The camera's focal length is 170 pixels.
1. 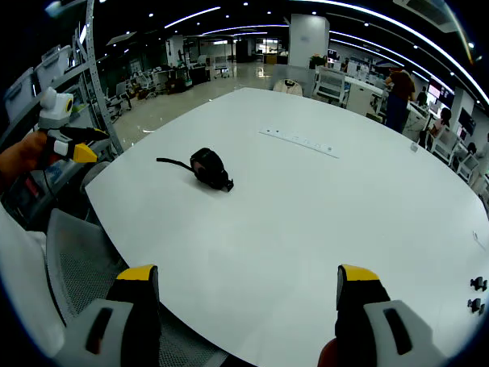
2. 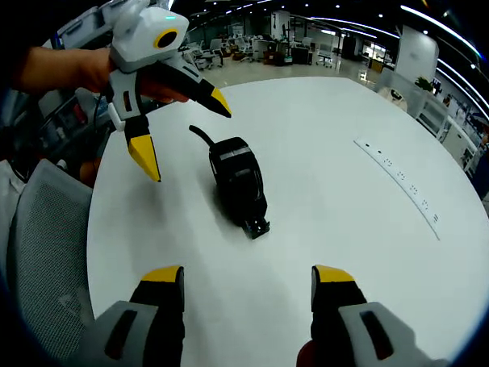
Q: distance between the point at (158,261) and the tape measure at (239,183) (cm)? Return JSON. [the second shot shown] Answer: {"result_cm": 14.4}
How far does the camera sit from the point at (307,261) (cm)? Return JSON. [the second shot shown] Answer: {"result_cm": 17.4}
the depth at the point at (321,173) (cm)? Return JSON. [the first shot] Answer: {"result_cm": 43.7}
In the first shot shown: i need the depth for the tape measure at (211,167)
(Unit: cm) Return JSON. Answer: {"result_cm": 37.2}
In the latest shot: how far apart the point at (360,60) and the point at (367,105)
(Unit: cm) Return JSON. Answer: {"result_cm": 613.3}
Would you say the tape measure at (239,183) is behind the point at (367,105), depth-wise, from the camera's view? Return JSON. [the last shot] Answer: {"result": false}
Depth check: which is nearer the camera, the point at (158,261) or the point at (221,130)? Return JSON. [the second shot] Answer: {"result": "point at (158,261)"}
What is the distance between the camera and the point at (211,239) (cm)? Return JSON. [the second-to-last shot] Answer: {"result_cm": 31.6}
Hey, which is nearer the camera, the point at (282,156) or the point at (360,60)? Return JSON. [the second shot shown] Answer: {"result": "point at (282,156)"}
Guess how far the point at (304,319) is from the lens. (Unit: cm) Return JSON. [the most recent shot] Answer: {"result_cm": 13.1}
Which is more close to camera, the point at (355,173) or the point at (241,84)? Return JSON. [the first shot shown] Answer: {"result": "point at (355,173)"}
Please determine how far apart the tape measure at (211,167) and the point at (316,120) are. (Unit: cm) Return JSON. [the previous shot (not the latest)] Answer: {"result_cm": 56.8}
